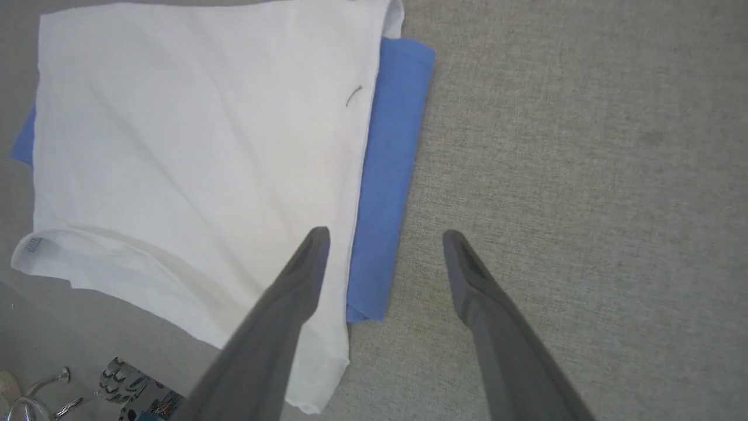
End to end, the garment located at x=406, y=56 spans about 14.6 cm.
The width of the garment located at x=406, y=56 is 2.3 cm.
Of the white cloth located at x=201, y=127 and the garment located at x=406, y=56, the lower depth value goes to the garment.
